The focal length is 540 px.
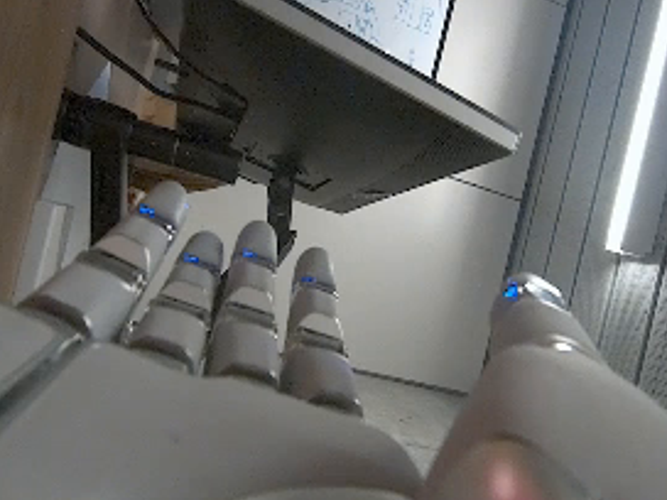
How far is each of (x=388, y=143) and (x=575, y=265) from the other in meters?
1.66

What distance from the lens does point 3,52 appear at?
340 millimetres

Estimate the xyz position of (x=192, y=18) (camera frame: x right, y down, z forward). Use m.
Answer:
(-0.139, -0.213, 0.543)

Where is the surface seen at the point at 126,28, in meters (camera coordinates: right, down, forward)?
(-0.307, -0.306, 0.820)

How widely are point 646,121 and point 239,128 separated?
152.6 cm

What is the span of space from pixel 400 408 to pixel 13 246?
5.913 feet

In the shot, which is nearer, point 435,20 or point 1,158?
point 1,158

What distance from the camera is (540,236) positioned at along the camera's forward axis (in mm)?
2294

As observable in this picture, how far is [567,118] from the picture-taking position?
7.490 feet

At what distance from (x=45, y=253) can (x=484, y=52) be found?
227.2 centimetres

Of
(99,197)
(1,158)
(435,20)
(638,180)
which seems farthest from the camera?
(435,20)

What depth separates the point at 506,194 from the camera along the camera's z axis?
8.029 feet

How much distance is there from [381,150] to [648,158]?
143.4 centimetres

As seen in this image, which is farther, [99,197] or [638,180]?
[638,180]

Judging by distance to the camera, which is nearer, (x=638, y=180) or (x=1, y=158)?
(x=1, y=158)

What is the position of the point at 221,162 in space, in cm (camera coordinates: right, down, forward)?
(-11.2, -8.2, 55.4)

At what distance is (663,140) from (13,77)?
1.89m

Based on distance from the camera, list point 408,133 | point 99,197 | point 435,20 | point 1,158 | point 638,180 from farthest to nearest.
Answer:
point 435,20 → point 638,180 → point 408,133 → point 99,197 → point 1,158

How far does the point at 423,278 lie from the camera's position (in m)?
2.40

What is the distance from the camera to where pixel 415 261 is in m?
2.39

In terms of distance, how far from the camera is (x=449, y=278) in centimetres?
242.8

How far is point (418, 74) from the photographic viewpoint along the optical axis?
544 millimetres

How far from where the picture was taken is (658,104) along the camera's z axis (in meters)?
1.72
